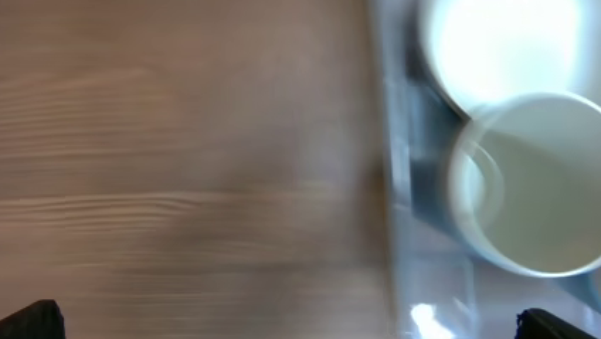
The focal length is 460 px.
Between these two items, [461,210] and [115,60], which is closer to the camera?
[461,210]

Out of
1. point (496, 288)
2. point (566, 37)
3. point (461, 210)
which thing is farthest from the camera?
point (496, 288)

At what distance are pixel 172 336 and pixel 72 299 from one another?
10.2 centimetres

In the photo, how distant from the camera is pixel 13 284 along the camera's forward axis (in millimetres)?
439

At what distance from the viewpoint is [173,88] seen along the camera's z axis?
0.436m

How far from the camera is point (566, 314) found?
0.424m

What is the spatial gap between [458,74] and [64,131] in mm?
366

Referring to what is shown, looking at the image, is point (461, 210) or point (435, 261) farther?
point (435, 261)

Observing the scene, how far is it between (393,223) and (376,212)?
0.019 meters

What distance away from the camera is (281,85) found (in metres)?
0.433

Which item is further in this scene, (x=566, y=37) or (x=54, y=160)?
(x=54, y=160)

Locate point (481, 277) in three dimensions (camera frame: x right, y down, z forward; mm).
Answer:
(166, 99, 426)

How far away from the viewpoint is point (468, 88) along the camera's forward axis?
0.389 m

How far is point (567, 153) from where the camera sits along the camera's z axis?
0.891 ft

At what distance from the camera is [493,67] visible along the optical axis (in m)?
0.392

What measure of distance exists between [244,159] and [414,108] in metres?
0.165

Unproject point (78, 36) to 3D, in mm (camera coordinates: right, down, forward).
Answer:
(-215, -129, 439)

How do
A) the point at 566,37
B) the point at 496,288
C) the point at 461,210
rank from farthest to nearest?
the point at 496,288 → the point at 566,37 → the point at 461,210

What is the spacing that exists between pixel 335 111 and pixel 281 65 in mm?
66

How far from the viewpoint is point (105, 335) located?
43.6 cm

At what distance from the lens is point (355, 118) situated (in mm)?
431

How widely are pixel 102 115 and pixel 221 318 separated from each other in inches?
8.82

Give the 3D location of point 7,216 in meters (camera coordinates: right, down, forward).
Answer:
(-0.284, 0.045, 0.440)
